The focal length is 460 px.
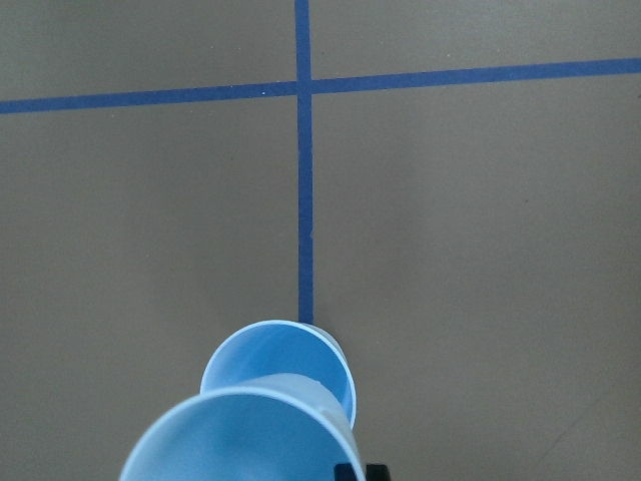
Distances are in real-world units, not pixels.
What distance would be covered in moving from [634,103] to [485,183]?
106mm

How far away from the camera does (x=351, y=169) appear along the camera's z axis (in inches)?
12.29

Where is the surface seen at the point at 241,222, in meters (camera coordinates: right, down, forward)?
(-0.054, -0.011, 0.318)

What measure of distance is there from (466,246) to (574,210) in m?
0.071

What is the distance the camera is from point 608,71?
297 mm

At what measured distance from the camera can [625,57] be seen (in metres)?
0.297

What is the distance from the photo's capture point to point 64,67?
34.3 centimetres

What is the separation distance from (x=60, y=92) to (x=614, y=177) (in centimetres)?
38.9

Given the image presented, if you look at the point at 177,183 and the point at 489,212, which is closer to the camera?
the point at 489,212

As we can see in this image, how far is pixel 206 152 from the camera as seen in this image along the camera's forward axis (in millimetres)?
325

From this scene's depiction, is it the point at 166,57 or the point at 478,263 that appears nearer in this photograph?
the point at 478,263

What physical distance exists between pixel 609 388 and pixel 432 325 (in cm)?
11.3

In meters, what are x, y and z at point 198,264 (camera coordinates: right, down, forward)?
(-0.084, 0.017, 0.320)

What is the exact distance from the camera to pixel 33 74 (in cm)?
34.6

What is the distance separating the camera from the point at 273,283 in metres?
0.312

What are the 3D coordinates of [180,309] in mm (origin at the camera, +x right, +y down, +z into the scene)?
(-96, 48, 319)

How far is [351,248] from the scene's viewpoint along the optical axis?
30.8cm

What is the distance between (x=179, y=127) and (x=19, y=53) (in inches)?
5.65

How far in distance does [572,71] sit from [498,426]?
0.233 meters

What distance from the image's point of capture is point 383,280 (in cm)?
30.4
